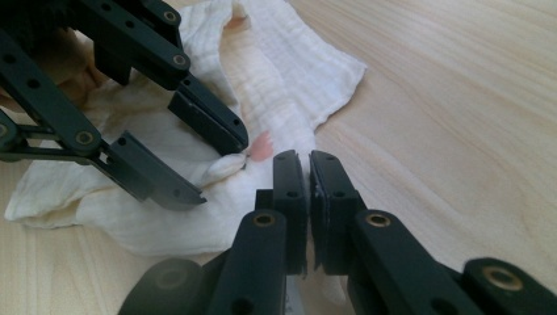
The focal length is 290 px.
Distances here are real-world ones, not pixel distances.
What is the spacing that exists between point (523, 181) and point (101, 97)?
21.2 centimetres

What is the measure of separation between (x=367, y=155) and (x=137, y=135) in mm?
123

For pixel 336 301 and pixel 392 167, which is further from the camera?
pixel 392 167

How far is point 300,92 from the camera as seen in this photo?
158 millimetres

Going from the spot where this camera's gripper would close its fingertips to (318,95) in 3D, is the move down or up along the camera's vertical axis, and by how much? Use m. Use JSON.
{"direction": "up", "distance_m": 0.040}

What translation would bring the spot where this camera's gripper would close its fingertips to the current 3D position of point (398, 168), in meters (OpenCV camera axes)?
(0.045, -0.001, 0.014)

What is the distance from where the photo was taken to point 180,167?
0.13 meters

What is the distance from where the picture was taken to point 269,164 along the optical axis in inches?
4.78

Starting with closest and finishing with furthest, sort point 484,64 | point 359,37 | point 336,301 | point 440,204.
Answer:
1. point 336,301
2. point 440,204
3. point 484,64
4. point 359,37

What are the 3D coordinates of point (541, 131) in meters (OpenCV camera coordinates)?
(0.113, -0.011, 0.121)

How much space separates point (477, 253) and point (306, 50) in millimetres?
133

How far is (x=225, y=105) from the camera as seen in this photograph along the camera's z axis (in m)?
0.13

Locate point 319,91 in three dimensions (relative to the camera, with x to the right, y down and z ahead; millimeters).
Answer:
(23, -36, 154)

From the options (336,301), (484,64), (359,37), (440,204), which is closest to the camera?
(336,301)

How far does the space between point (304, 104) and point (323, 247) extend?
0.292 feet

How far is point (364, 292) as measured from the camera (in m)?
0.07

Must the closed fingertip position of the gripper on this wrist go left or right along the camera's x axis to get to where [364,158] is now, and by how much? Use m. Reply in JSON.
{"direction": "right", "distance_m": 0.031}

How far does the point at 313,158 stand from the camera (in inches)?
3.82

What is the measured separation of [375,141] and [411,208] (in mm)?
36

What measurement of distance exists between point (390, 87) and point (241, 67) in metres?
0.08

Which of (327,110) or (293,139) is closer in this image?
(293,139)

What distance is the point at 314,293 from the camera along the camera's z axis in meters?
0.09

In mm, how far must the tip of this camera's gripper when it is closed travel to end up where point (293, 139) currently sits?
19

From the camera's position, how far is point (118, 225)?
0.12 m

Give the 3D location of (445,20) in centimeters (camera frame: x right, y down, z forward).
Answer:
(10.0, -8.2, 16.9)

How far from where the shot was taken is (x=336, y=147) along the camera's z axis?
140mm

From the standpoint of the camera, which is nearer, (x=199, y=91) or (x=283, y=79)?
(x=199, y=91)
